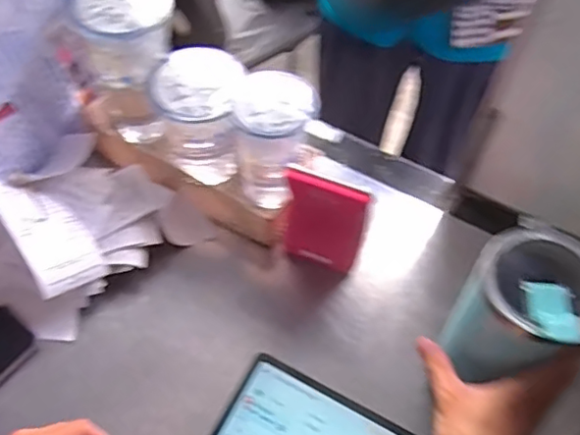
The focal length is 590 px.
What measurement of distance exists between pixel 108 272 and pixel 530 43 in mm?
517

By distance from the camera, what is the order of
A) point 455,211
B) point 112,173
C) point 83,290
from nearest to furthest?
point 83,290 < point 112,173 < point 455,211

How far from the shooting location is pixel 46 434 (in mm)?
442

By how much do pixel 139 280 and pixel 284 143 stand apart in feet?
0.77

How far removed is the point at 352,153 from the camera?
2.878ft

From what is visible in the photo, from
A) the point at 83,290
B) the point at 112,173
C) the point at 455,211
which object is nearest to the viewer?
the point at 83,290

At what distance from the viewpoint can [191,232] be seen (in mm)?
720

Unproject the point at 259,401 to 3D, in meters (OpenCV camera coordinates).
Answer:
(-0.031, 0.184, 0.572)

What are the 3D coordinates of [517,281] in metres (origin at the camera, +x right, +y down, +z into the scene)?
(0.176, 0.051, 0.465)

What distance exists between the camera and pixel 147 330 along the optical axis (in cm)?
64.7

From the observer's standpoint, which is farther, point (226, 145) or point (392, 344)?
point (226, 145)

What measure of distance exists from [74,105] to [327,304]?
0.41 meters

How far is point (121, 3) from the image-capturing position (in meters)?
0.68

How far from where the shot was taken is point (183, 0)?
4.632 ft

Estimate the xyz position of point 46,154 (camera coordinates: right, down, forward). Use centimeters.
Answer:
(-31.0, -7.9, 73.6)

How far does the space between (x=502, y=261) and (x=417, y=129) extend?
0.87m

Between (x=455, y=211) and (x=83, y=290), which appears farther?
(x=455, y=211)

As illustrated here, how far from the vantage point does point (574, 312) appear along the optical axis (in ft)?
1.47

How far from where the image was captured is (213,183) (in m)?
0.78

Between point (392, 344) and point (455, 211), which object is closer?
point (392, 344)

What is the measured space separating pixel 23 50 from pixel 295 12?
4.564 feet

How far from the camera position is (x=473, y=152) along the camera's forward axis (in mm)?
775

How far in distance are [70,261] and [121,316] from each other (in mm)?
86
